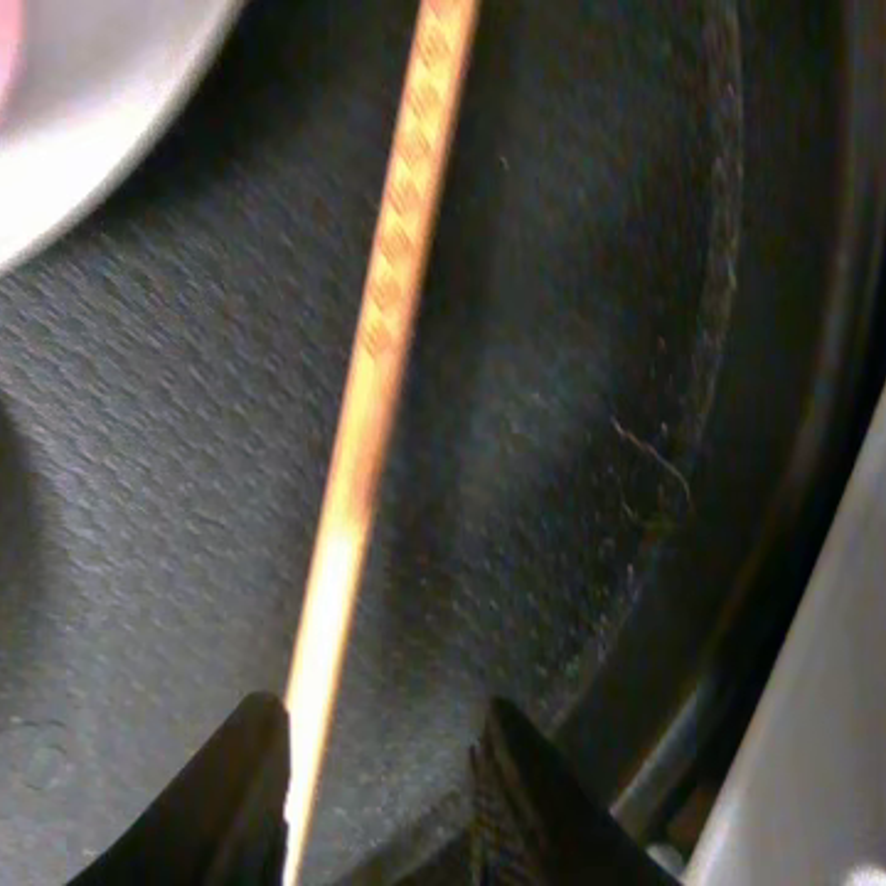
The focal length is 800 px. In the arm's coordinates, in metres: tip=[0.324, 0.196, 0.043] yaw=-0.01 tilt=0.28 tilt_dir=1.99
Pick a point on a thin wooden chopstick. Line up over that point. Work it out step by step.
Thin wooden chopstick: at (377, 348)
Spot straight below the gripper: (407, 588)
Gap right in the image ≈ -0.004 m
Gap up in the image ≈ 0.043 m
Image right, in the arm's axes = (cos(yaw), sin(yaw)) = (cos(-0.01), sin(-0.01)) = (1.000, -0.010)
Image up, in the arm's axes = (-sin(yaw), cos(yaw)) = (0.010, 1.000)
Move = gap right * image right + gap up * image up = -0.004 * (1.000, -0.010) + 0.043 * (0.010, 1.000) = (-0.004, 0.043) m
New position = tip + move = (0.324, 0.196) + (-0.004, 0.043) = (0.320, 0.239) m
Distance to move = sqrt((-0.004)^2 + 0.043^2) = 0.043 m
Lined up to begin with (within 0.02 m)? 0.043 >= 0.02, so no
